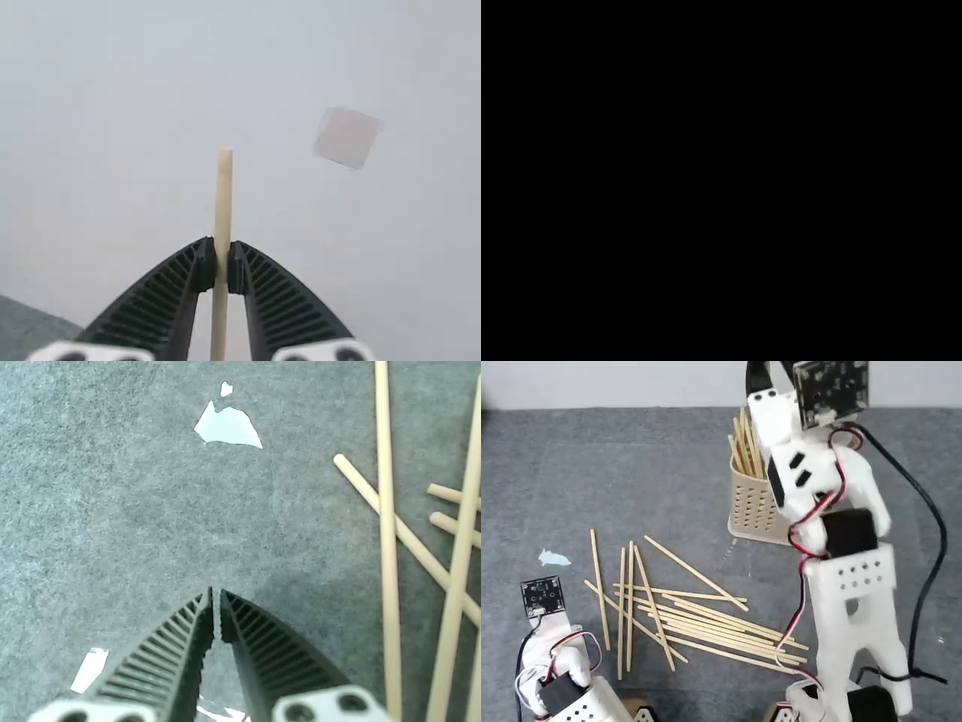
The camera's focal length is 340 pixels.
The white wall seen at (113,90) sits 41.2 cm from the camera.
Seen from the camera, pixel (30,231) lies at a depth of 47.9 cm.
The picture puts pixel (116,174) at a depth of 43.5 cm.
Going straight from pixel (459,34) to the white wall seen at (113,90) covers 38.2 cm.
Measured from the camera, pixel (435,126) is 35.6 cm away.
